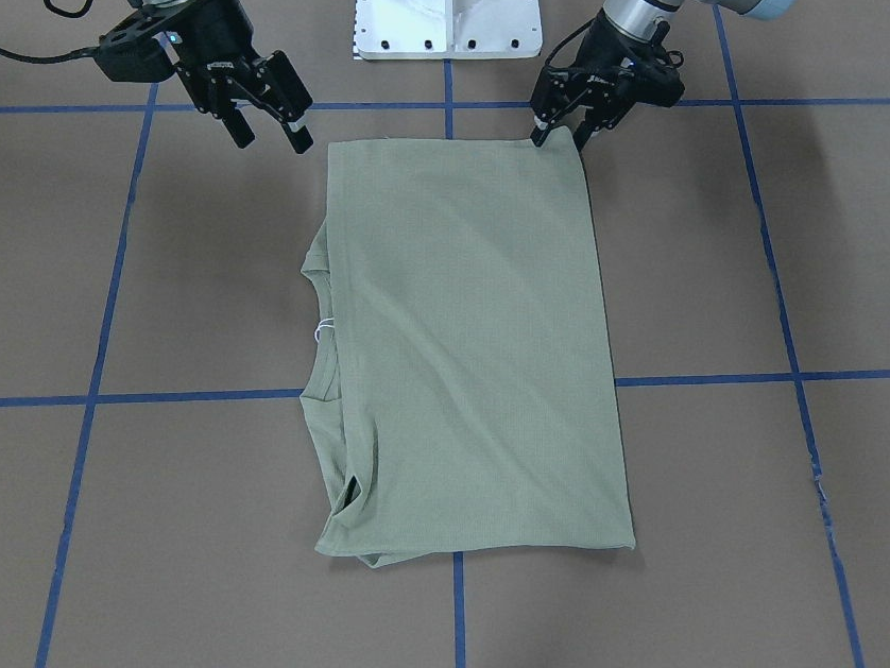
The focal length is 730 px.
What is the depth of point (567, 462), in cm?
78.1
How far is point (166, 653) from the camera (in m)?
0.706
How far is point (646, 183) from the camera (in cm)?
96.4
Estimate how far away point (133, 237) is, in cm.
89.0
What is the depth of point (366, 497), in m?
0.767
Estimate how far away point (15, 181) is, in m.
0.920
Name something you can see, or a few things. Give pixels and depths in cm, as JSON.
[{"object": "olive green long-sleeve shirt", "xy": [460, 386], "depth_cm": 80.8}]
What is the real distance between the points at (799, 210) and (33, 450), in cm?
94.6
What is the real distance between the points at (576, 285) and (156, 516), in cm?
52.1
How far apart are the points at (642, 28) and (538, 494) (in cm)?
51.4
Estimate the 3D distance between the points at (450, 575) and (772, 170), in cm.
65.3
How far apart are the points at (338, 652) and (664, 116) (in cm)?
76.5
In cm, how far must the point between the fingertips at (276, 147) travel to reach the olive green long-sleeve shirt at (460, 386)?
32.3
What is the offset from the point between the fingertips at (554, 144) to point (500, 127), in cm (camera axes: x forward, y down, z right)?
3.2, -2.9, -7.1
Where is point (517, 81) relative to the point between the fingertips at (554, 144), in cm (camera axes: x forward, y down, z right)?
6.6, -10.2, -4.7
